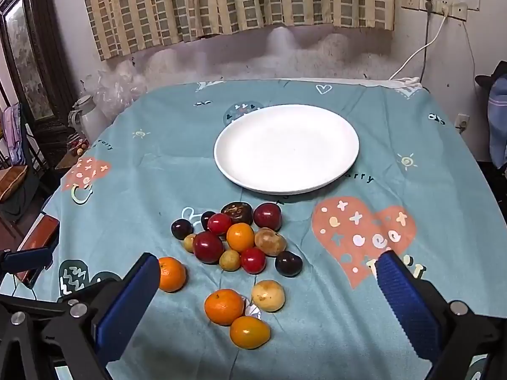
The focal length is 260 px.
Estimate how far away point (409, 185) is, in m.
0.37
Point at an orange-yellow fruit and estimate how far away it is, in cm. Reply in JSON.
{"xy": [248, 332], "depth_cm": 23.1}
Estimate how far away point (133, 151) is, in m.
0.53
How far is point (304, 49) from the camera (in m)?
1.06
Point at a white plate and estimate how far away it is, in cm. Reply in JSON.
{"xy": [281, 149], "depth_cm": 47.8}
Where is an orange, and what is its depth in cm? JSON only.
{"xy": [223, 305], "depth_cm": 25.3}
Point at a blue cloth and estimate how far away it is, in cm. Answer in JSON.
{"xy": [337, 370], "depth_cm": 21.0}
